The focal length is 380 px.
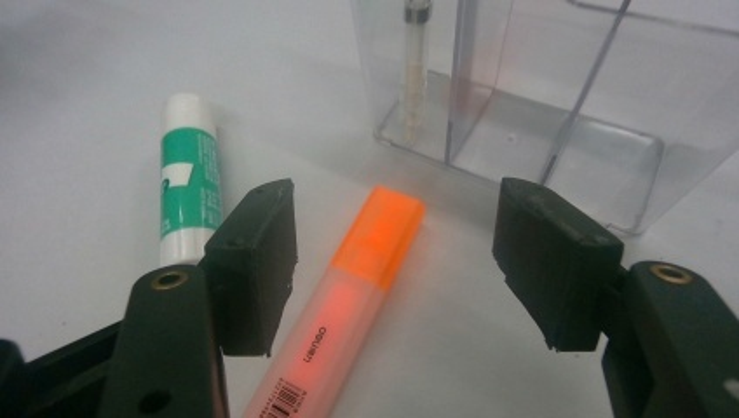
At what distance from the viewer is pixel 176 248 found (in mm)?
144

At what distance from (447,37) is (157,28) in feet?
0.79

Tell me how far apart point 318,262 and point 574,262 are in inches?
4.21

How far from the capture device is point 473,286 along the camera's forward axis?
0.484ft

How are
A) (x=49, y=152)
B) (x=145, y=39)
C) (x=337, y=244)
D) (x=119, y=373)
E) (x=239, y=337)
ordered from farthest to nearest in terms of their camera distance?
(x=145, y=39), (x=49, y=152), (x=337, y=244), (x=239, y=337), (x=119, y=373)

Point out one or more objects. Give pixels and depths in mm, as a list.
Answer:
- green-and-white glue stick (187, 175): 162 mm
- orange highlighter (349, 296): 135 mm

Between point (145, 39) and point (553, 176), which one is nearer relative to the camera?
point (553, 176)

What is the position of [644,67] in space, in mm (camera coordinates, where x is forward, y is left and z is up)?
(103, -75, 39)

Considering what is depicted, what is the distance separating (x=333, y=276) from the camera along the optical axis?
0.14 meters

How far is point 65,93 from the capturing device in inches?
9.48

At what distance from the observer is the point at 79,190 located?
19.6 cm

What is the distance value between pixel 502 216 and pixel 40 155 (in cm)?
25.1

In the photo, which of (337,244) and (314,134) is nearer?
(337,244)

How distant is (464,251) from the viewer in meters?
0.15

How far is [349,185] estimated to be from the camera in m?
0.18

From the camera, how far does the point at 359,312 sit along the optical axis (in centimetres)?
13.3

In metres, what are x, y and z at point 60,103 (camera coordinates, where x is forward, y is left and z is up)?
(0.236, 0.193, 0.066)

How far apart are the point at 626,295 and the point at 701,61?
2.67 inches
